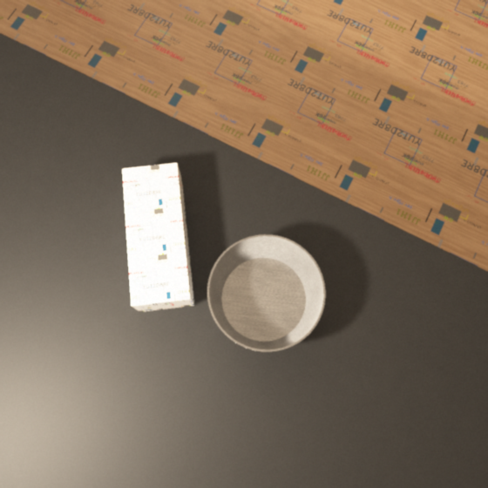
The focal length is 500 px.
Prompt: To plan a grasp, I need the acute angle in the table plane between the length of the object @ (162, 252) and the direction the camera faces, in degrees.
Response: 10

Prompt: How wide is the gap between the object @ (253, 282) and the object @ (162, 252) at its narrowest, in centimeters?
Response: 2.3

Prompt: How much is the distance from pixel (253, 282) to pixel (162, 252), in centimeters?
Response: 14.0

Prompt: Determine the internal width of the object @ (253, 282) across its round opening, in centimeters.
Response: 15.0

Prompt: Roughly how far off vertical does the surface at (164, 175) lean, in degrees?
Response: 90

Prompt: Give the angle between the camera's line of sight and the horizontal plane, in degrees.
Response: 75

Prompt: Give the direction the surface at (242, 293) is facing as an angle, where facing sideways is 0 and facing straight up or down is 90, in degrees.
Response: 90

